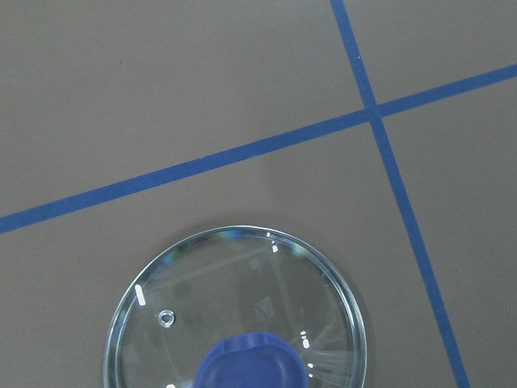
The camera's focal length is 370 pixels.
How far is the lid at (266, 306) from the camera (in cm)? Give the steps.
Real size ≈ 16.5 cm
Edge pixels: (117, 306), (359, 306)
Size in the image = 359 - 117 = 242 px
Depth = focal length · real size / size in the image = 370 · 16.5 / 242 = 25.2 cm
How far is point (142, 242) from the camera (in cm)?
25.0
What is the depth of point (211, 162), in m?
0.260
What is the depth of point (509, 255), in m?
0.294
